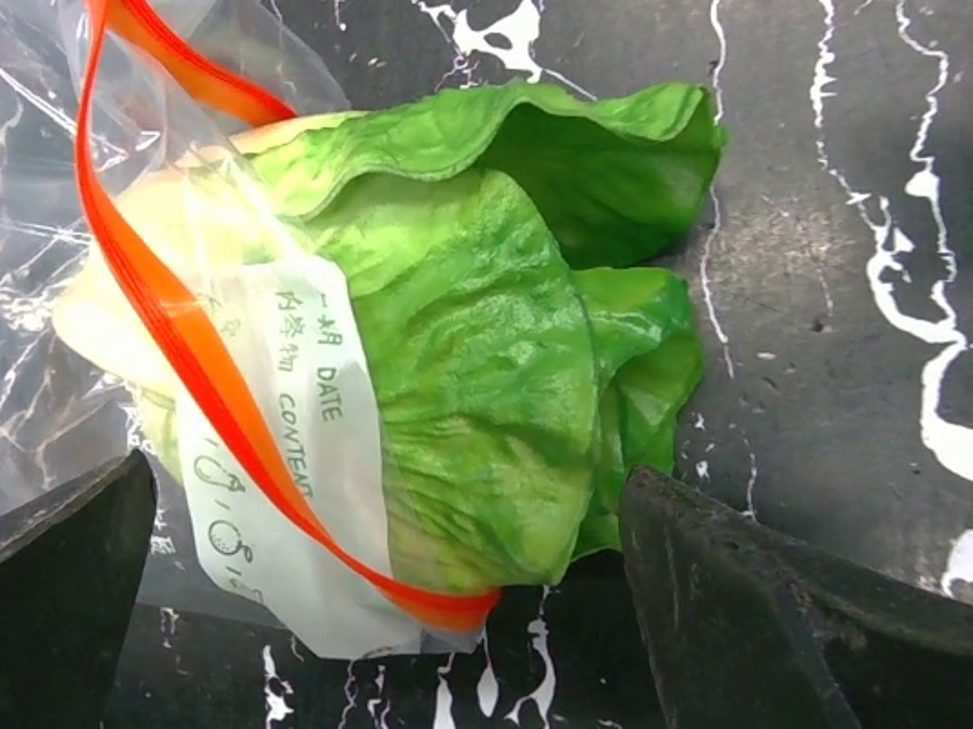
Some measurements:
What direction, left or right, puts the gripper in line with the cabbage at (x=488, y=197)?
Right, as far as I can tell.
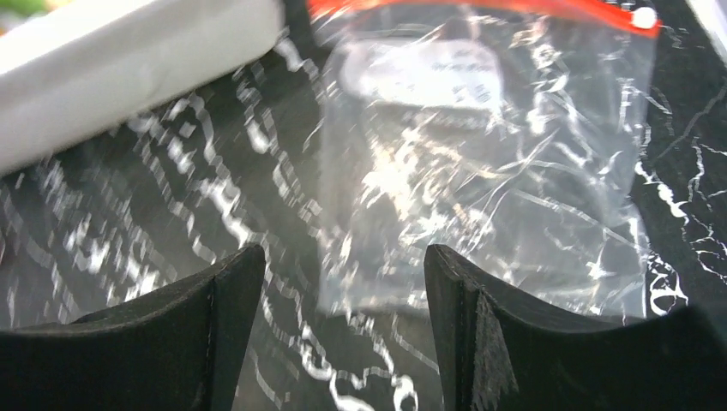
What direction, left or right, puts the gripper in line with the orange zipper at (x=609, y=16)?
Right, as far as I can tell.
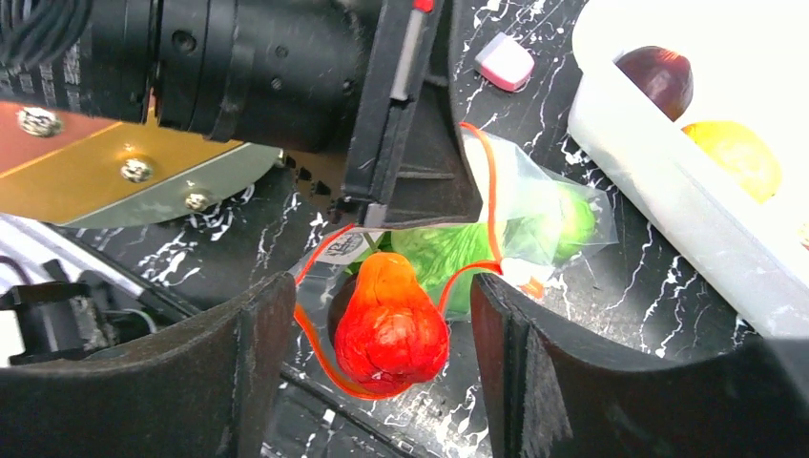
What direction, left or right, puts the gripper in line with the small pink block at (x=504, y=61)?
Right, as far as I can tell.
